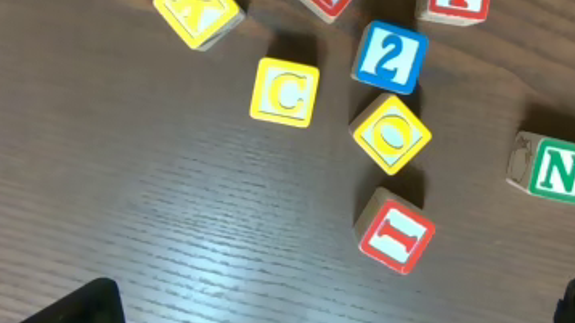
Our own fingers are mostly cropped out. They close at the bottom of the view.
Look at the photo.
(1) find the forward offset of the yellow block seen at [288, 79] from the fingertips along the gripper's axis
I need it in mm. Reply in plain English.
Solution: The remaining forward travel before the fingers are even with the yellow block seen at [288, 79] is 165mm.
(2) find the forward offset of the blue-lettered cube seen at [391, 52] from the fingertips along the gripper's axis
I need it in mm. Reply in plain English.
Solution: The remaining forward travel before the fingers are even with the blue-lettered cube seen at [391, 52] is 173mm.
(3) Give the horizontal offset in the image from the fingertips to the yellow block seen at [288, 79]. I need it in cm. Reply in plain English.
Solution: I need to move sideways to line up with the yellow block seen at [288, 79], and the move is 2.2cm left.
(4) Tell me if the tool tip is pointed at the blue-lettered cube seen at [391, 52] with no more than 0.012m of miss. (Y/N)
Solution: N.
